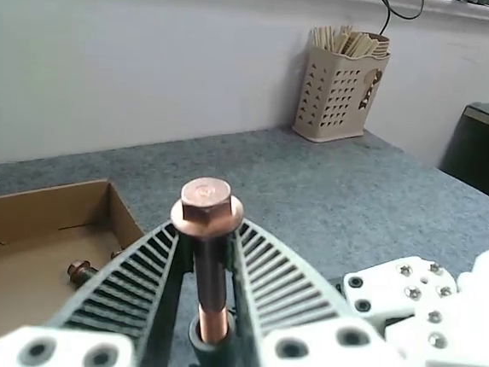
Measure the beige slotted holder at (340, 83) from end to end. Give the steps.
Real size ≈ 15.2 cm
Opposite edges: (330, 140), (349, 57)
Size in pixels = √((349 − 330)² + (140 − 57)²) = 85 px
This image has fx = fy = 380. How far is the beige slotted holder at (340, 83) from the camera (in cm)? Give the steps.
Distance from the camera = focal length × real size ÷ size in pixels = 380 × 15.2 ÷ 85 = 68.0 cm
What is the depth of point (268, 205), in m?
0.491
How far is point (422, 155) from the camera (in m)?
1.063
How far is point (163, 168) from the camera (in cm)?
52.8
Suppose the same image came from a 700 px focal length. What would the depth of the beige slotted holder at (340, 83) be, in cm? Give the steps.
Distance from the camera = focal length × real size ÷ size in pixels = 700 × 15.2 ÷ 85 = 125.2 cm
